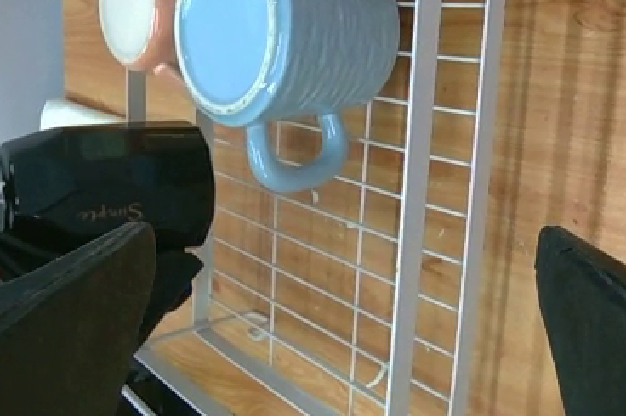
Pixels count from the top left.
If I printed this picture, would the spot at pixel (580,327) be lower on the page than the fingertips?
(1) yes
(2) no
1
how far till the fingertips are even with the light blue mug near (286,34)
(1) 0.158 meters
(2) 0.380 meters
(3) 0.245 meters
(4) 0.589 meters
1
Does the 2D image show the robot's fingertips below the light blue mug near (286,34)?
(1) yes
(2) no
1
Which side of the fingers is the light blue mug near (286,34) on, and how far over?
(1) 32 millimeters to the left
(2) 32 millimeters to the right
1
